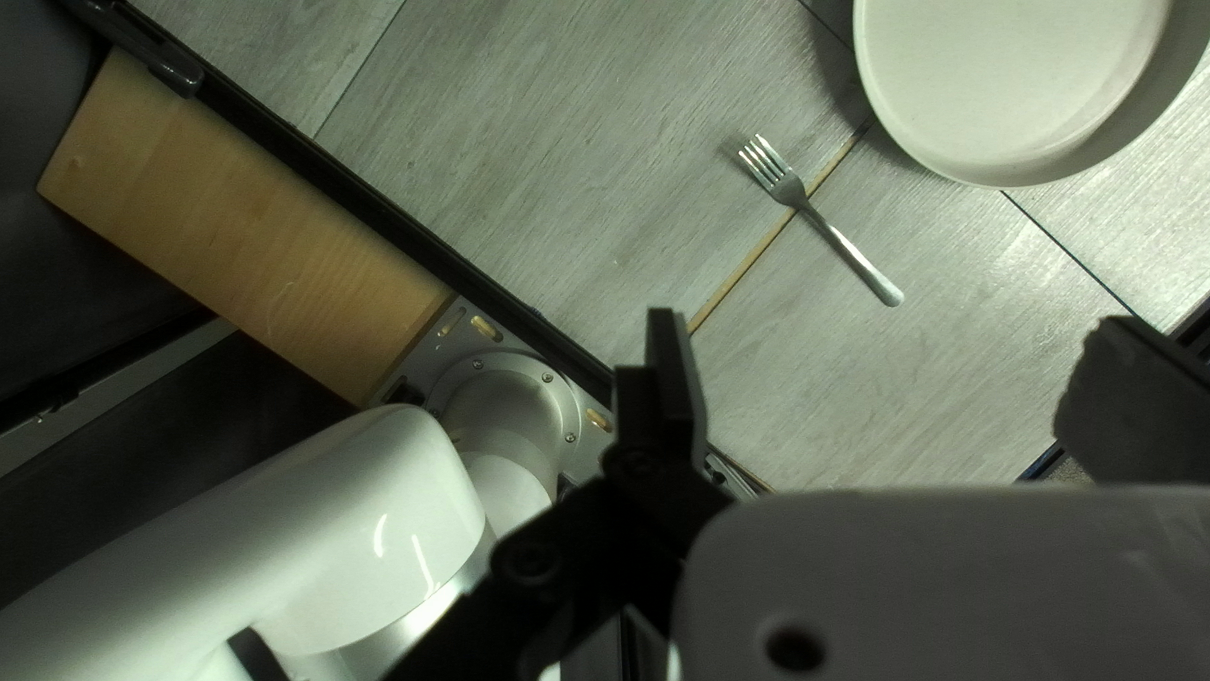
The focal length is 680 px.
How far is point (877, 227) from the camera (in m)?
0.524
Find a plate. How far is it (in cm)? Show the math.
Location: (1018, 86)
Edge pixels: (867, 94), (1178, 94)
Size in the image = 1178 − 867 = 311 px
Physical size ≈ 21.8 cm
Depth = focal length × physical size / size in the image = 680 × 21.8 / 311 = 47.7 cm
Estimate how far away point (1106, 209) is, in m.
0.522
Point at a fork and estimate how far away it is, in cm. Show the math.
Location: (771, 169)
Edge pixels: (746, 144), (897, 305)
Size in the image = √((897 − 746)² + (305 − 144)²) = 221 px
Physical size ≈ 17.7 cm
Depth = focal length × physical size / size in the image = 680 × 17.7 / 221 = 54.5 cm
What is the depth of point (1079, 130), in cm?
50.1
